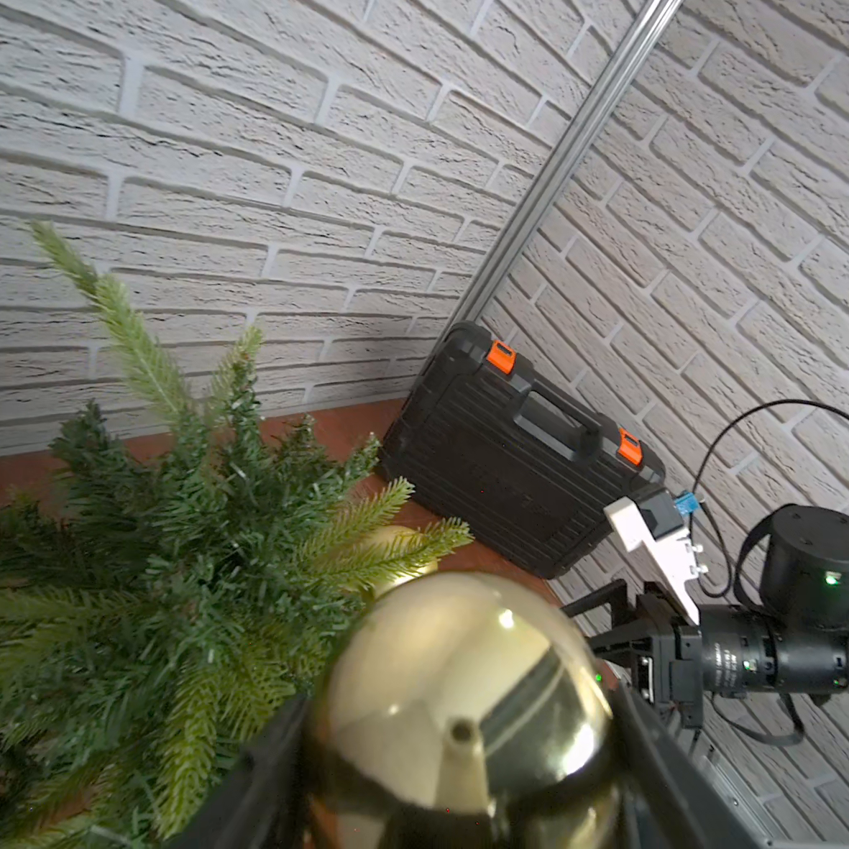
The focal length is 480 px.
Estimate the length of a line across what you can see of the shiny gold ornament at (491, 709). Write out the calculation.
Physical span ≈ 4.8 cm
Endpoints: (314, 711), (610, 709)
Apparent span = sqrt((610 - 314)^2 + (711 - 709)^2) = 296 px
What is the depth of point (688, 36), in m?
0.657
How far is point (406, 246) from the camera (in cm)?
71.3
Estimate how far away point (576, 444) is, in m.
0.680
